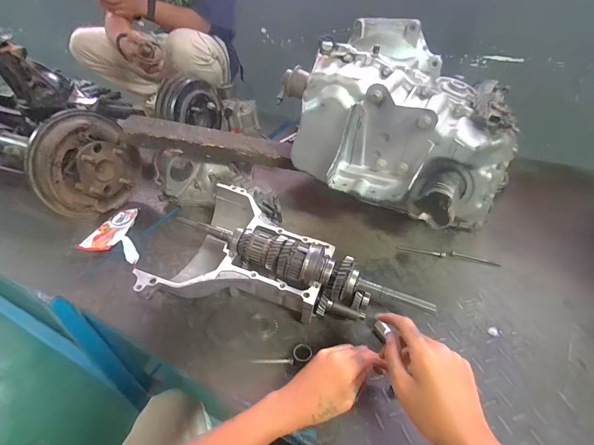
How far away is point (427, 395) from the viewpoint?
330 mm

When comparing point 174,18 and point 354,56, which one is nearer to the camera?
point 354,56

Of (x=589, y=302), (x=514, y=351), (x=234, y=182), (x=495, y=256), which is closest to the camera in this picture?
(x=514, y=351)

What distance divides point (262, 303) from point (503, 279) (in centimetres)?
49.2

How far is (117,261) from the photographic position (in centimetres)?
68.7

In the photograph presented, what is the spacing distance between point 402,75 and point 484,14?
1.61m

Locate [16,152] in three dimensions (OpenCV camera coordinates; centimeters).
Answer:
(-79.1, -19.9, 88.1)

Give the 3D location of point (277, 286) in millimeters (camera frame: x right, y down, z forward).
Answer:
(-33, 106, 521)

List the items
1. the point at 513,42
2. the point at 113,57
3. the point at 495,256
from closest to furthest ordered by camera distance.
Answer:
1. the point at 495,256
2. the point at 113,57
3. the point at 513,42

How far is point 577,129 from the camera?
5.242ft

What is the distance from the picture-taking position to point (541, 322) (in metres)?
0.56

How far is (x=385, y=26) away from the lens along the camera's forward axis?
71.1 centimetres

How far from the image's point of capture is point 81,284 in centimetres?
66.4

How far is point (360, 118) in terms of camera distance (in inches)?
23.52

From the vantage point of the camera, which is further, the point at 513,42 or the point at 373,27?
the point at 513,42

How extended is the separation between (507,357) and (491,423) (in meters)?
0.12

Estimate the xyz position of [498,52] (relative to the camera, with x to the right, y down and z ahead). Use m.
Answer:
(1.128, -0.949, 1.750)

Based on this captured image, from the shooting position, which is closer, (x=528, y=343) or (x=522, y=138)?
(x=528, y=343)

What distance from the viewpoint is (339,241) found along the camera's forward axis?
30.12 inches

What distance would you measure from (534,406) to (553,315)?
0.19 meters

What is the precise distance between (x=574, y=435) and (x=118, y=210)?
101.1cm

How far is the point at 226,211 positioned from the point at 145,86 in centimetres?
95.8

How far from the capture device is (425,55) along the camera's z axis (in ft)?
2.31
